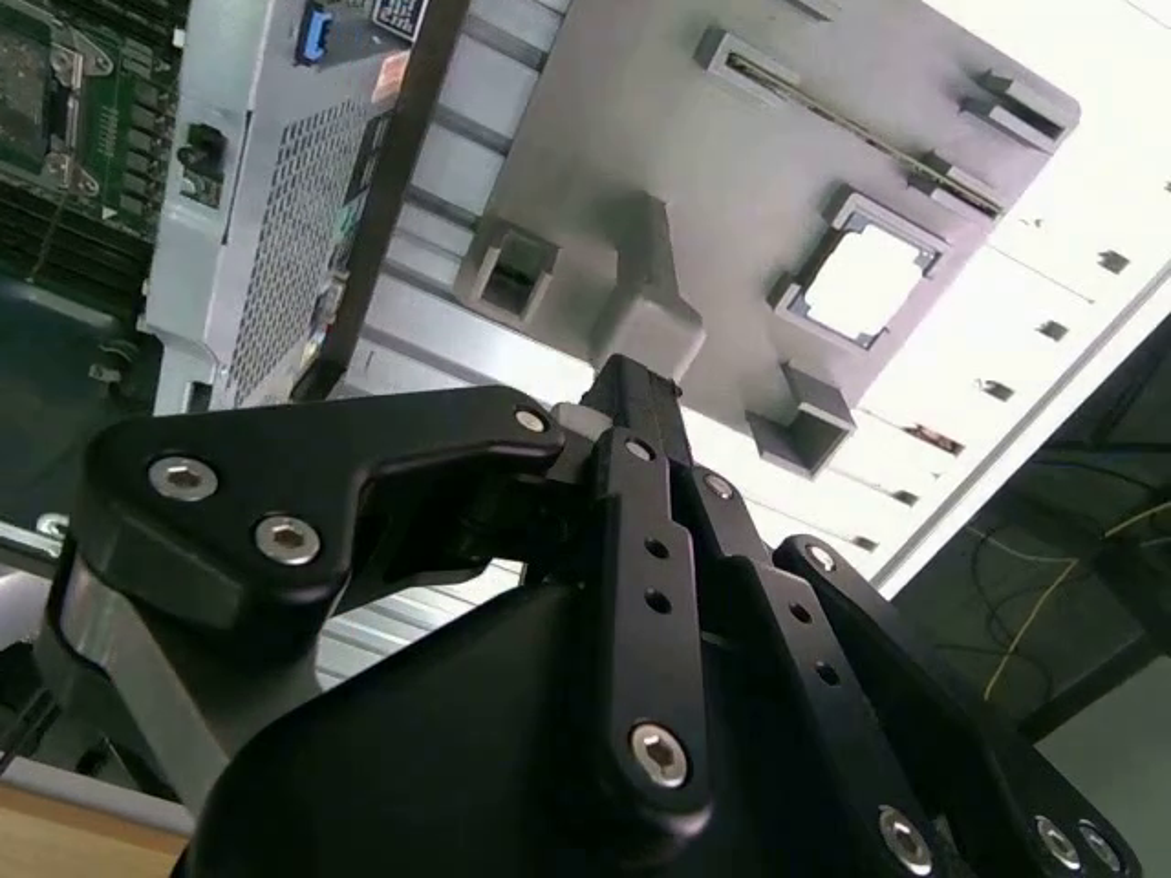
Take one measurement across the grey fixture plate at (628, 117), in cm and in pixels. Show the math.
Physical size ≈ 21.5 cm
Opposite edges: (538, 85), (956, 273)
Size in the image = √((956 − 538)² + (273 − 85)²) = 458 px
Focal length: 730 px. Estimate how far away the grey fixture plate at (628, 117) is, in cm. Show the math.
Depth = focal length × physical size ÷ size in the image = 730 × 21.5 ÷ 458 = 34.3 cm
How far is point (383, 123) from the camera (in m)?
0.30
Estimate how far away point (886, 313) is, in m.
0.35
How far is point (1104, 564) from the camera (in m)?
1.42
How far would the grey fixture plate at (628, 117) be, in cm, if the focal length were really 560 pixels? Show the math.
Depth = focal length × physical size ÷ size in the image = 560 × 21.5 ÷ 458 = 26.3 cm
